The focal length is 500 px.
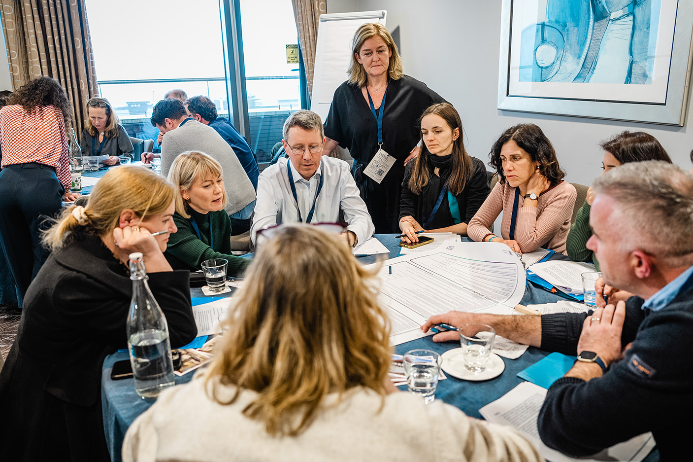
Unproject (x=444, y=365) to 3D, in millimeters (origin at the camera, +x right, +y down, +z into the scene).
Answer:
(252, 347, 1281)

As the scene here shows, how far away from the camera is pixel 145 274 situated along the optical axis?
3.98ft

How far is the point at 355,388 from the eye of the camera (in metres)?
0.73

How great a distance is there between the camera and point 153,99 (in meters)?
6.35

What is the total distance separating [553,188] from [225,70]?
16.5 ft

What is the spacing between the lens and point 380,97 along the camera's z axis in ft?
11.4

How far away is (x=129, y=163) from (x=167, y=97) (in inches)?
28.8

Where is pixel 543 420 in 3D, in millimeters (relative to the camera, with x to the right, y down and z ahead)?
(400, 384, 997)

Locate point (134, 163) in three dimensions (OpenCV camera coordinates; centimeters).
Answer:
(-212, -68, 512)

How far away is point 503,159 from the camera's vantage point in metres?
2.53

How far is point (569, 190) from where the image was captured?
240cm

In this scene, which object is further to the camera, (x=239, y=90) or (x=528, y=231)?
(x=239, y=90)

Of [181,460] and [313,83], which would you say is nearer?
[181,460]

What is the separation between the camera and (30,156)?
3385mm

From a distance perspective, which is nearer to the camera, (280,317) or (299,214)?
(280,317)

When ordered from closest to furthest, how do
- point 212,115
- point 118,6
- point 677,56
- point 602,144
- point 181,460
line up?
point 181,460 → point 602,144 → point 677,56 → point 212,115 → point 118,6

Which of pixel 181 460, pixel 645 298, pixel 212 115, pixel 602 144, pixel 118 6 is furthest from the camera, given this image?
pixel 118 6

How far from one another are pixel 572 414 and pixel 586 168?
114 inches

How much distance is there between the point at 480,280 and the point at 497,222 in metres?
2.46

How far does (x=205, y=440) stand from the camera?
2.31 ft

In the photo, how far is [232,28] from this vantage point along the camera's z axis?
6166mm

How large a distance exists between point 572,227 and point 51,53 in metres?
5.57

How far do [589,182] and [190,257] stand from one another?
8.96 ft
